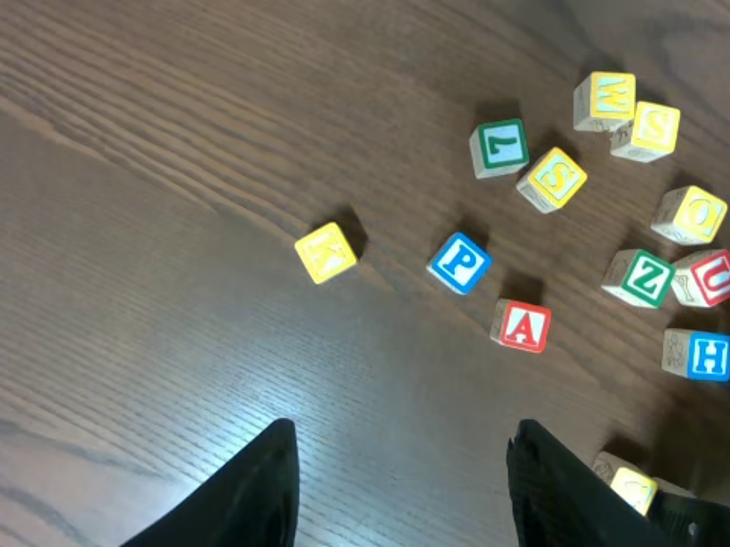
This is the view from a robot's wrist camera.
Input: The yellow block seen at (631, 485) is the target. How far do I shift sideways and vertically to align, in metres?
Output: Right by 0.153 m and down by 0.195 m.
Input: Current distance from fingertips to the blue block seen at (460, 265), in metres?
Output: 0.231 m.
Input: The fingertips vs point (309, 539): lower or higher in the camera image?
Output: Higher.
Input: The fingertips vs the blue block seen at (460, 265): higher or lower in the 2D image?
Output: Lower.
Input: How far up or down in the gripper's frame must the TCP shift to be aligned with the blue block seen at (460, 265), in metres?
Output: Down by 0.063 m.
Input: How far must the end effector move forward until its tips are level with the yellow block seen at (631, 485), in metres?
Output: 0.159 m.
